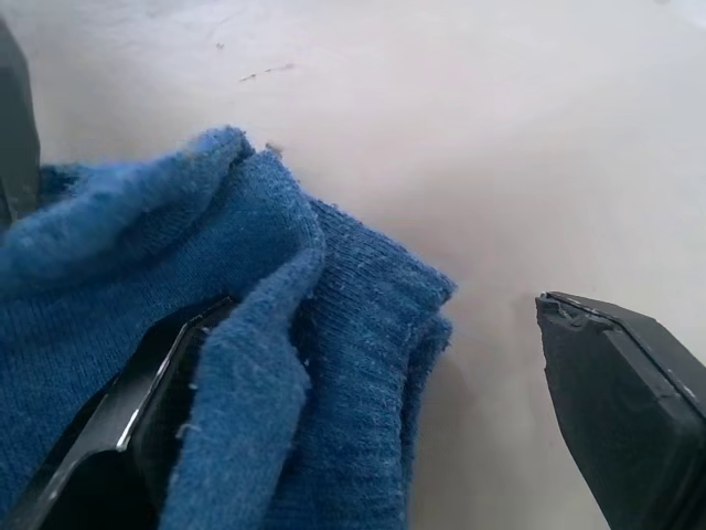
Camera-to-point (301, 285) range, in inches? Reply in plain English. From where the picture was taken, point (301, 285) is about 3.1 inches away.
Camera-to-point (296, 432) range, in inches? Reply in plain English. From where the picture was taken, point (296, 432) is about 3.0 inches away.
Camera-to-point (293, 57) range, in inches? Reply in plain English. From where the picture was taken, point (293, 57) is about 6.3 inches away.
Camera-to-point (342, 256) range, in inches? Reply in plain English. From where the picture was taken, point (342, 256) is about 3.5 inches away.
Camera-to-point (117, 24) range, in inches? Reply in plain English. From where the picture was taken, point (117, 24) is about 6.5 inches away.
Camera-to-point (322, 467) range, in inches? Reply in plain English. From where the picture was taken, point (322, 467) is about 3.0 inches away.
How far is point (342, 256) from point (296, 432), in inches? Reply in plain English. The segment joining point (342, 256) and point (296, 432) has a length of 1.4 inches.
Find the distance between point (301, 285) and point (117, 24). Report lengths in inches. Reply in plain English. A string stretched from point (301, 285) to point (117, 24) would measure 5.9 inches.
